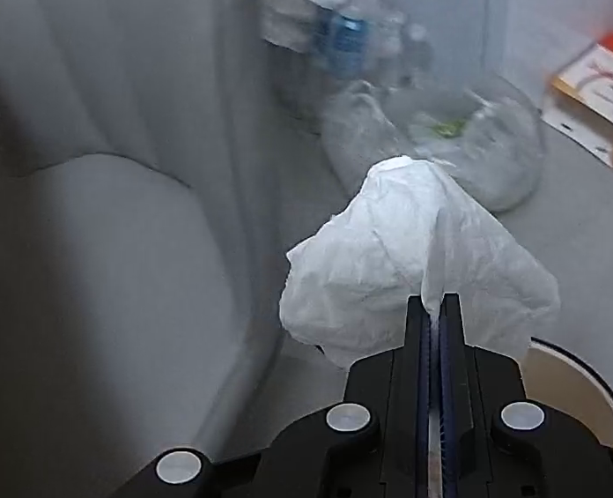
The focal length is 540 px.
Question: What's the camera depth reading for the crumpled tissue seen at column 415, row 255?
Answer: about 11.9 cm

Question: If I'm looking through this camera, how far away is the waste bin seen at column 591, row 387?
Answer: about 39.5 cm

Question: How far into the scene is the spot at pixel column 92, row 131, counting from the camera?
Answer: about 58.0 cm

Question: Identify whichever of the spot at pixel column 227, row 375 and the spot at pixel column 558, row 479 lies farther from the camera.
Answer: the spot at pixel column 227, row 375

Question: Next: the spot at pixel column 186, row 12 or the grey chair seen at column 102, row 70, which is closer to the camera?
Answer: the spot at pixel column 186, row 12

